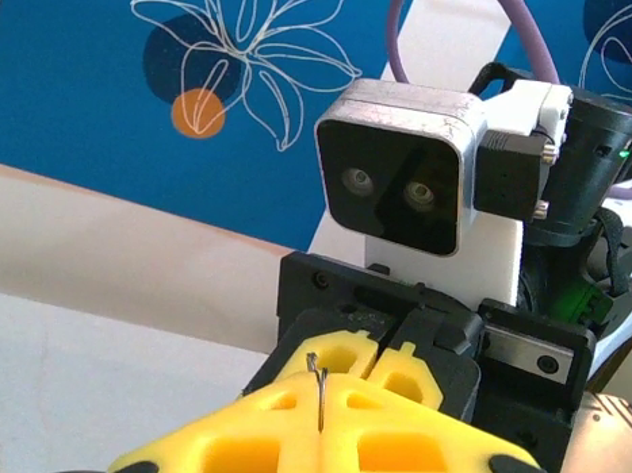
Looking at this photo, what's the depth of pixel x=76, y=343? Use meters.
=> 0.590 m
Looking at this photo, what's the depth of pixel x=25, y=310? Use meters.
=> 0.603 m
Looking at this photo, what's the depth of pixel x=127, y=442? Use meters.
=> 0.506 m
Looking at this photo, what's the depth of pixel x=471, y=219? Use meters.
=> 0.149 m
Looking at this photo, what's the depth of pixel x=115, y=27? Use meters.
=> 0.563 m
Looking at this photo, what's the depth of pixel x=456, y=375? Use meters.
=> 0.139 m
